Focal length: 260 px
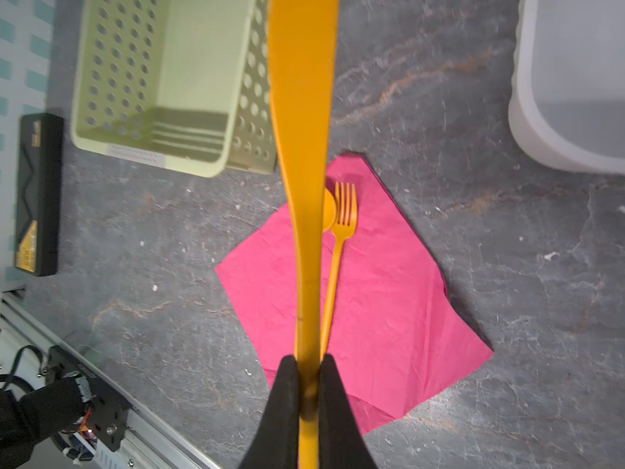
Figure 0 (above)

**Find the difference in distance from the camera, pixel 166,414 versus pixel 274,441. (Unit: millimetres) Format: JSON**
{"estimate_mm": 281}

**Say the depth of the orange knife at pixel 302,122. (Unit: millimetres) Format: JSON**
{"estimate_mm": 57}

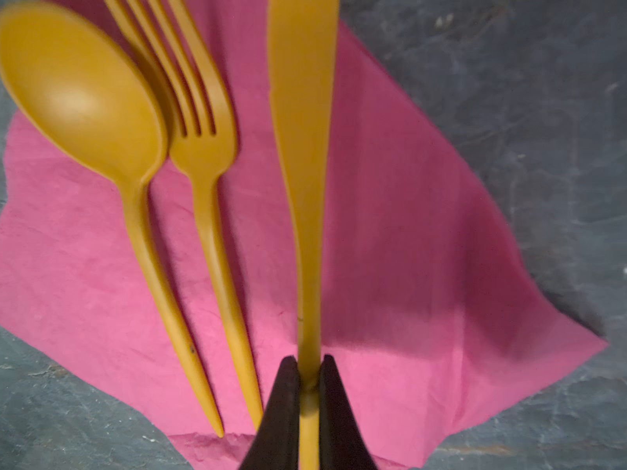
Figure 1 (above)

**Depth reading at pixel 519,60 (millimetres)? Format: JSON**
{"estimate_mm": 63}

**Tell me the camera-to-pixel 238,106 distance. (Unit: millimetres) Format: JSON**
{"estimate_mm": 73}

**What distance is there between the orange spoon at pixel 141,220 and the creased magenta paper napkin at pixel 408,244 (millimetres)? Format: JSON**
{"estimate_mm": 90}

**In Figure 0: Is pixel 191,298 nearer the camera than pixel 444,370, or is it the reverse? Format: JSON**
{"estimate": "pixel 444,370"}

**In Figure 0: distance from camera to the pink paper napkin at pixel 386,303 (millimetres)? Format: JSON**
{"estimate_mm": 229}

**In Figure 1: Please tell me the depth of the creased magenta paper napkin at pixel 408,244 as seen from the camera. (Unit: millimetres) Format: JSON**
{"estimate_mm": 84}

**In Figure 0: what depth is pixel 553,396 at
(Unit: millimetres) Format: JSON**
{"estimate_mm": 190}

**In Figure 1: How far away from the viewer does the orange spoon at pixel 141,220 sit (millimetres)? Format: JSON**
{"estimate_mm": 90}

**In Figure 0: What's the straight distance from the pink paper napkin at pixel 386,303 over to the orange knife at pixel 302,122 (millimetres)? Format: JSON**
{"estimate_mm": 200}

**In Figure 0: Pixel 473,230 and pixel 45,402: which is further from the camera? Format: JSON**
{"estimate": "pixel 45,402"}

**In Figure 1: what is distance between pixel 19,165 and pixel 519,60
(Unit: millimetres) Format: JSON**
{"estimate_mm": 158}

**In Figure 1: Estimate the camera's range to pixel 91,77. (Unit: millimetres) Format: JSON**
{"estimate_mm": 64}

